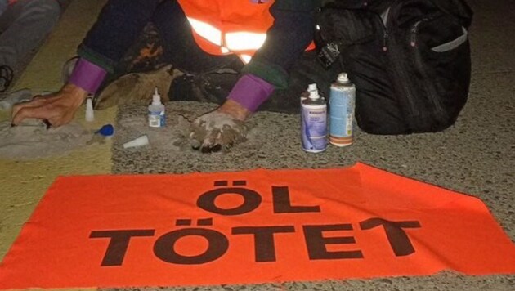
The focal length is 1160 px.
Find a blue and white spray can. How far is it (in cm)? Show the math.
Pixel: (342, 111)
Opposite edges: (341, 145), (342, 73)
Size in the image = sqrt((342 - 341)**2 + (145 - 73)**2) = 72 px
True size ~ 16.9 cm
Depth = focal length * true size / size in the image = 1160 * 16.9 / 72 = 272.3 cm
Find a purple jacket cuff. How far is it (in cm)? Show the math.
Pixel: (251, 91)
Opposite edges: (227, 96), (275, 87)
Size in the image = sqrt((275 - 227)**2 + (96 - 87)**2) = 49 px
True size ~ 11.3 cm
Depth = focal length * true size / size in the image = 1160 * 11.3 / 49 = 267.5 cm
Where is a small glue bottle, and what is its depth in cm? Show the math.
Pixel: (156, 111)
Opposite edges: (156, 87), (157, 127)
Size in the image = sqrt((157 - 156)**2 + (127 - 87)**2) = 40 px
True size ~ 9.8 cm
Depth = focal length * true size / size in the image = 1160 * 9.8 / 40 = 284.2 cm
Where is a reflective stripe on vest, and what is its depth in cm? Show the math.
Pixel: (230, 39)
Opposite edges: (191, 27), (258, 48)
Size in the image = sqrt((258 - 191)**2 + (48 - 27)**2) = 70 px
True size ~ 16.9 cm
Depth = focal length * true size / size in the image = 1160 * 16.9 / 70 = 280.1 cm
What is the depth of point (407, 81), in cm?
270.3
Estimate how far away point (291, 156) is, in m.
2.67
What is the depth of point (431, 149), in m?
2.72
